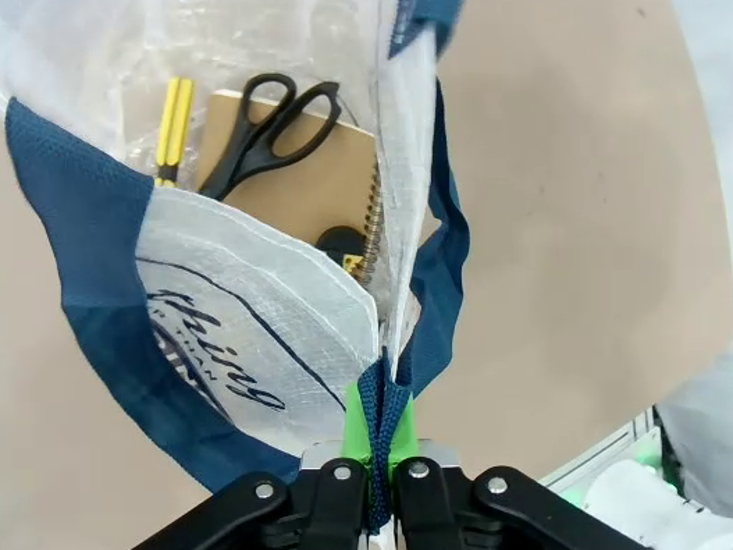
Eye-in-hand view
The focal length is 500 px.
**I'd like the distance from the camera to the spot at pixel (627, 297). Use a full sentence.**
The picture puts the spot at pixel (627, 297) at a depth of 49.8 centimetres.

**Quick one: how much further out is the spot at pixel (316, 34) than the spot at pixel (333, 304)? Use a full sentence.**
Behind the spot at pixel (333, 304), at a greater camera distance, sits the spot at pixel (316, 34), by 23.4 centimetres.

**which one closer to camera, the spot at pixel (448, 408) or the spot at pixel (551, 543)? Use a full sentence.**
In this photo, of the spot at pixel (448, 408) and the spot at pixel (551, 543), the one closer to the camera is the spot at pixel (551, 543).

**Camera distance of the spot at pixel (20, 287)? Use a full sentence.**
The estimated depth of the spot at pixel (20, 287) from the camera is 33.9 centimetres.

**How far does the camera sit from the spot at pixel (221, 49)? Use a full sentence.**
The distance between the lens and the spot at pixel (221, 49) is 36.3 centimetres.

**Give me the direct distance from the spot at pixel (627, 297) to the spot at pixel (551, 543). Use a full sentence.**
The vector from the spot at pixel (627, 297) to the spot at pixel (551, 543) has a length of 48.4 centimetres.

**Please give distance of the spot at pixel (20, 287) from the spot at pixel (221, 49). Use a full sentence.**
The distance of the spot at pixel (20, 287) from the spot at pixel (221, 49) is about 24.9 centimetres.

